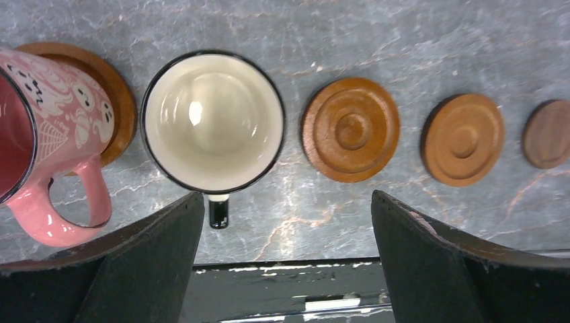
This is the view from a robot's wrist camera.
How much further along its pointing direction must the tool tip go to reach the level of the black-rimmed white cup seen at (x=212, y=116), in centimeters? Roughly 12.3 centimeters ahead of the tips.
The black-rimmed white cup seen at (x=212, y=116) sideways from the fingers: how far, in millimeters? Around 68 millimeters left.
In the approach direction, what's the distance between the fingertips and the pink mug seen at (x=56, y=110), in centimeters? 4.1 centimeters more.
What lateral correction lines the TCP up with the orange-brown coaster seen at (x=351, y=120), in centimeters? 6.7 centimeters right, roughly.
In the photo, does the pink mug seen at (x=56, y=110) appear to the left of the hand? yes
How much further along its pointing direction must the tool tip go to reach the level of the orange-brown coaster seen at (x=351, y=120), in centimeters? 14.5 centimeters from the fingertips.
